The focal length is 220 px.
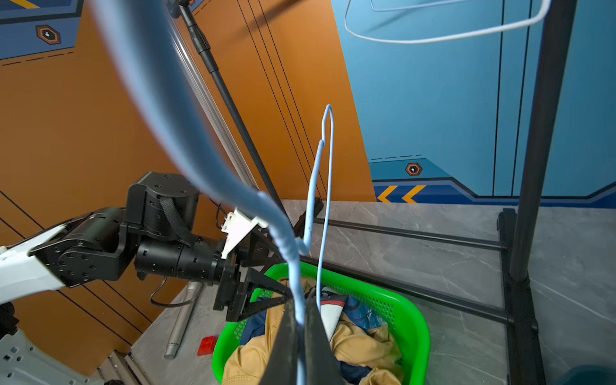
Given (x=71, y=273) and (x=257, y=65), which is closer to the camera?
(x=71, y=273)

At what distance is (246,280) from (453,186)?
2.130ft

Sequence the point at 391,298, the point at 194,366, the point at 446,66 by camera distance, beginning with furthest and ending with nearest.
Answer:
the point at 194,366 > the point at 446,66 > the point at 391,298

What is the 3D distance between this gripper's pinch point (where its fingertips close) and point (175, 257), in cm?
24.4

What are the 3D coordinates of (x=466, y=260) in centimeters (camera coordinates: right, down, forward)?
(38.3, 15.7, 50.2)

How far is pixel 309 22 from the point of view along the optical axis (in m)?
0.583

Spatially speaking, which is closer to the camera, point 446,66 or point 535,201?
point 535,201

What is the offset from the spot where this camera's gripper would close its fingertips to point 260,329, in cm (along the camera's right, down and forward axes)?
(-8.1, 20.8, 32.6)

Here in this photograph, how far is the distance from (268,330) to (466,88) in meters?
0.649

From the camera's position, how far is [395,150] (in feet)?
2.180

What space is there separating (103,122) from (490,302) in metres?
1.080

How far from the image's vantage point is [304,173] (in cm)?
90.1

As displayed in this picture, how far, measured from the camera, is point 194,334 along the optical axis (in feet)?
2.021

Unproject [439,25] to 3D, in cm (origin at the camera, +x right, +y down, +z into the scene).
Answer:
(29.8, -32.8, 46.6)

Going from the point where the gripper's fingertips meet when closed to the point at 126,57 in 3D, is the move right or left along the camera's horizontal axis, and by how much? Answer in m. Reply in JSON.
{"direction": "left", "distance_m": 0.028}

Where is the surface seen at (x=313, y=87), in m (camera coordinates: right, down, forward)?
(0.037, -0.294, 0.678)

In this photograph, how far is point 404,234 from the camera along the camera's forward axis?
1.985 feet

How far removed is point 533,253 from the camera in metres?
0.459

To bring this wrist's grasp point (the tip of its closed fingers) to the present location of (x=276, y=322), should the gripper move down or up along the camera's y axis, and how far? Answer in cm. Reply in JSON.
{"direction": "down", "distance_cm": 18.3}

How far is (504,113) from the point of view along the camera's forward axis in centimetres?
49.4

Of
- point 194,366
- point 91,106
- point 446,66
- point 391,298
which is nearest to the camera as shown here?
point 391,298

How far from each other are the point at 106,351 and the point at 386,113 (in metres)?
1.081

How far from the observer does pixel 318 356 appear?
0.064 metres

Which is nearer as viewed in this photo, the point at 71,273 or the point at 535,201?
the point at 71,273

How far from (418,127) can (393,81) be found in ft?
0.450

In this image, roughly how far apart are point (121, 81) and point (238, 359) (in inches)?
32.52

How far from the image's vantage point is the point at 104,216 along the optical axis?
279mm
